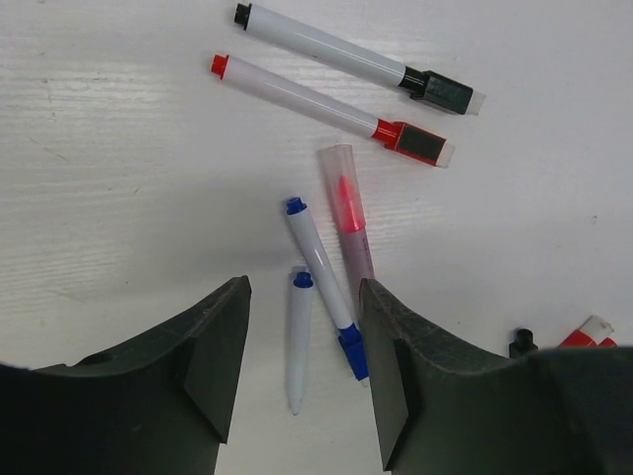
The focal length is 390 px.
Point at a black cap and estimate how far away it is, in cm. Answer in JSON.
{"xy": [240, 19], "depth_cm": 14.3}
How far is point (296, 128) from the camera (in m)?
0.17
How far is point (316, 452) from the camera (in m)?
0.23
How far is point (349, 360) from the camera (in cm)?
20.2
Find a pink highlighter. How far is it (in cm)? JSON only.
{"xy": [337, 158], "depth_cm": 17.2}
